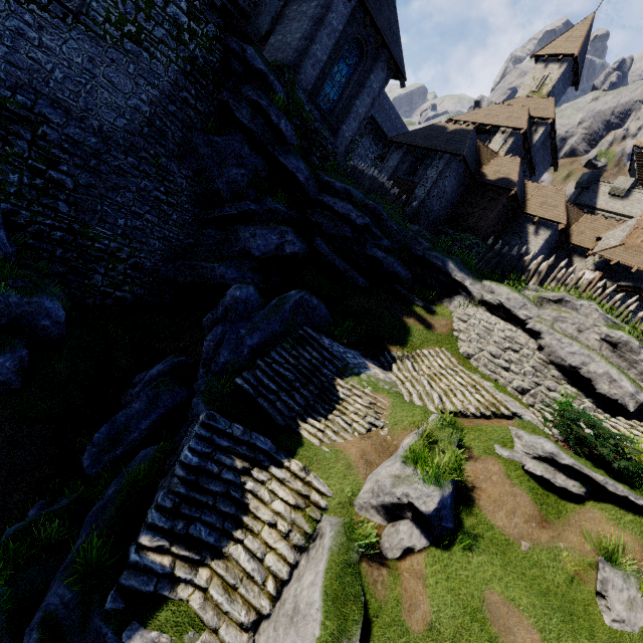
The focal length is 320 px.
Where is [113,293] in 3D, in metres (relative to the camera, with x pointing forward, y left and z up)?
(14.75, 9.56, 1.27)

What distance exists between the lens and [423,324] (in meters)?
17.0

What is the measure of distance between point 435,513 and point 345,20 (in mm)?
20904

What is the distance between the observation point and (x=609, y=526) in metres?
7.80

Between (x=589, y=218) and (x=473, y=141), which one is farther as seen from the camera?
(x=589, y=218)

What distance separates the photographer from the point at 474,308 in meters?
16.8

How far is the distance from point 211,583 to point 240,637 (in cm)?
108

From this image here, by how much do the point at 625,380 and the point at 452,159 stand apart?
16.7 metres

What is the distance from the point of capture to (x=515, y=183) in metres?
22.0

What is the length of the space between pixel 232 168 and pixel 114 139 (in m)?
4.69

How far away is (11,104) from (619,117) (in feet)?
376

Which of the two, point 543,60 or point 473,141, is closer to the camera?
point 473,141

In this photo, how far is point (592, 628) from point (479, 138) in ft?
118

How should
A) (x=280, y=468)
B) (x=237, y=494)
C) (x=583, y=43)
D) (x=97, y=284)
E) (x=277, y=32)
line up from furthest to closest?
(x=583, y=43), (x=277, y=32), (x=97, y=284), (x=280, y=468), (x=237, y=494)

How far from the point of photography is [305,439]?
9688 mm

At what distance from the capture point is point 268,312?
12805 millimetres

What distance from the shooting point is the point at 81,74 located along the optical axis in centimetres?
1155

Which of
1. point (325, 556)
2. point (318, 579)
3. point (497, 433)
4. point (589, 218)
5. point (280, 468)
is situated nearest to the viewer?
point (318, 579)

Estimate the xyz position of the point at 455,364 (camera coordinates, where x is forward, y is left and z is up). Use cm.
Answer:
(1493, -623, -198)

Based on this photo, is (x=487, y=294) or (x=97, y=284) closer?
(x=97, y=284)

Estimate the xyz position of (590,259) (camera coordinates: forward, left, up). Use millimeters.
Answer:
(21078, -17620, 4051)

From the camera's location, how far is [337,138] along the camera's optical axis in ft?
61.3

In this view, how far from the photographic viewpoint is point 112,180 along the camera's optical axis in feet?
43.5
